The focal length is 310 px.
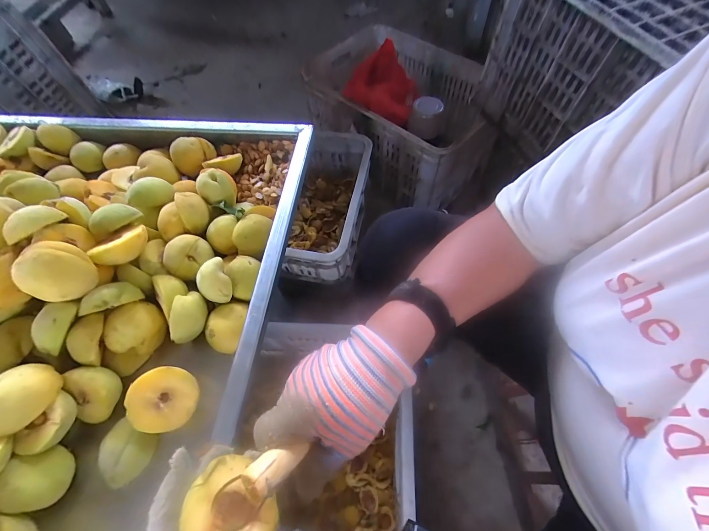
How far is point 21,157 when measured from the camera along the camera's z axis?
529 millimetres

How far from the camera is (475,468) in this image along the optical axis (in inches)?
24.97

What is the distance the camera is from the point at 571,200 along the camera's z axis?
23.8 cm

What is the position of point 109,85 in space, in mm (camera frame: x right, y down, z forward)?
(-963, -709, 1225)

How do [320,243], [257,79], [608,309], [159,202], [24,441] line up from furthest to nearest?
[257,79] → [320,243] → [159,202] → [24,441] → [608,309]

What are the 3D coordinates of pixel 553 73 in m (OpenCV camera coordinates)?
(0.336, -0.324, 0.526)

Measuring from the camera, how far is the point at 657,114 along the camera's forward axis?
0.190m

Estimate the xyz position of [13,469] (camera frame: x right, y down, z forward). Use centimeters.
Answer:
(-32.1, 19.3, 29.3)

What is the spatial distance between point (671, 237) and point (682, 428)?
11.1 cm

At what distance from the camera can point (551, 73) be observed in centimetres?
52.7

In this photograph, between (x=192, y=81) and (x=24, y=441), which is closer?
(x=24, y=441)

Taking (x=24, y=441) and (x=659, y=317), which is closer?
(x=659, y=317)

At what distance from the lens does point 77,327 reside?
0.332 m

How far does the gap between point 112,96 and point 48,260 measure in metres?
1.319

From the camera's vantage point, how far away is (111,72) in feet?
4.673

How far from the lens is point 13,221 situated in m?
0.323

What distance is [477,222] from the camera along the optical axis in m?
0.315

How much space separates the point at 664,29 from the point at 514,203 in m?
0.393

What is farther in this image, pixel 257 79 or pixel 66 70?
pixel 257 79

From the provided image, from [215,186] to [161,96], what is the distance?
139.1cm

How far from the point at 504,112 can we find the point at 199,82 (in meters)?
1.293

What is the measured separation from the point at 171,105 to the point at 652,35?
159.5cm

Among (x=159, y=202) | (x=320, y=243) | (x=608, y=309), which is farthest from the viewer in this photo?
(x=320, y=243)
